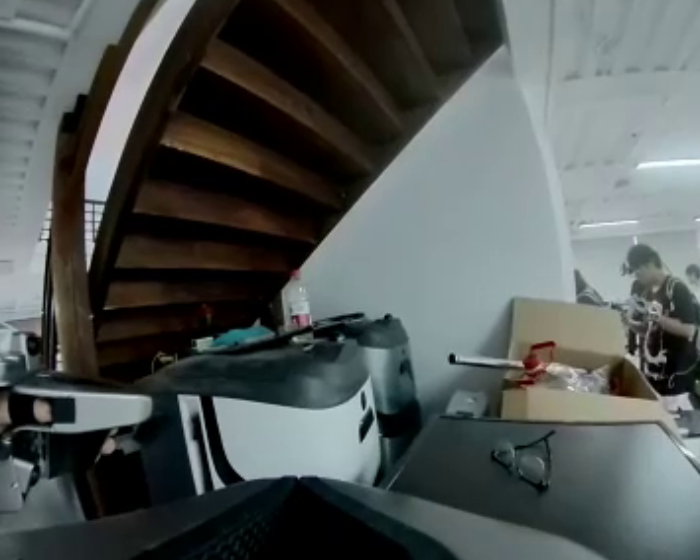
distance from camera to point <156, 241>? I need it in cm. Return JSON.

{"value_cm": 120.2}

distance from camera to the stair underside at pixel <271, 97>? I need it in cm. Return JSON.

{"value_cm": 100.5}

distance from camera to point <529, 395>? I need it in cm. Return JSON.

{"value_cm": 84.4}

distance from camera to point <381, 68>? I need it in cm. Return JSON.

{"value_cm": 132.8}

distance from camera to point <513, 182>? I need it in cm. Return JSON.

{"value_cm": 155.7}

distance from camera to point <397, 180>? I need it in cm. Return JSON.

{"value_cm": 177.9}

